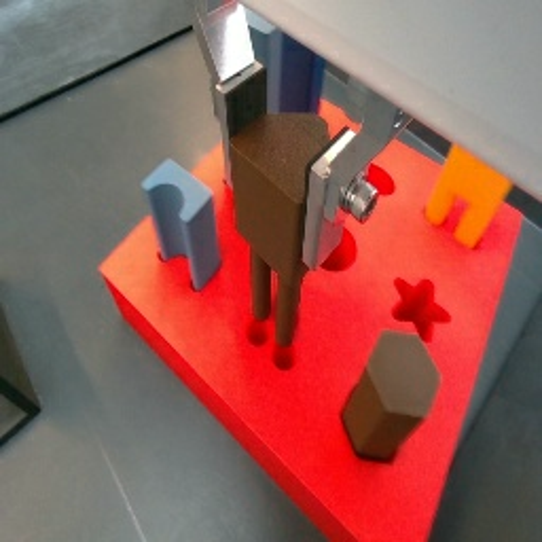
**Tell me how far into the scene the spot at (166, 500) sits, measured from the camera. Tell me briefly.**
Depth: 0.210 metres.

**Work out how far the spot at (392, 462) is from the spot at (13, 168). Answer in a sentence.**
The distance is about 0.407 metres.

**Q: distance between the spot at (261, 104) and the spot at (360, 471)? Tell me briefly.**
About 0.147 metres.

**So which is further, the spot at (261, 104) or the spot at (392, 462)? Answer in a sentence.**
That would be the spot at (392, 462).

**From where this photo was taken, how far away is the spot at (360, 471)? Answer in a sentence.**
The depth is 0.173 metres.

